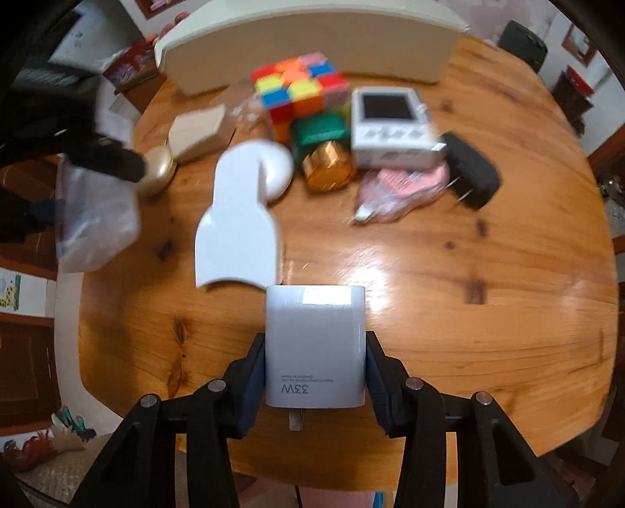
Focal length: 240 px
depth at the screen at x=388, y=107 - 5in
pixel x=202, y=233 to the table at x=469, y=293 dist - 7in
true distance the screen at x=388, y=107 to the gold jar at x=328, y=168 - 3in
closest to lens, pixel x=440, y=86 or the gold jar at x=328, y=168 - The gold jar at x=328, y=168
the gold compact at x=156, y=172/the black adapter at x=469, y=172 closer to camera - The black adapter
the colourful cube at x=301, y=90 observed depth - 4in
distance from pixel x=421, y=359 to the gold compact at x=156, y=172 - 9in
